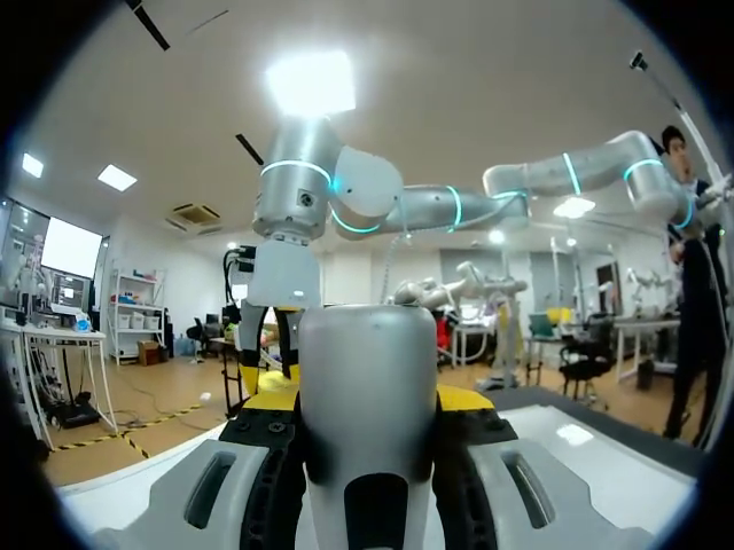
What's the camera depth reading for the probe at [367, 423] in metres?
0.07 metres

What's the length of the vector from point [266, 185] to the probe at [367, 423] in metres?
0.28 metres

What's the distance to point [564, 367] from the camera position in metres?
1.56 metres

